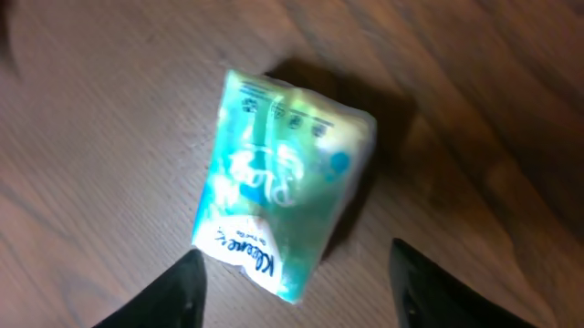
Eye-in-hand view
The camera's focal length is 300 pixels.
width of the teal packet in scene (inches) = 1.8
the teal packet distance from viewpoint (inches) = 3.4
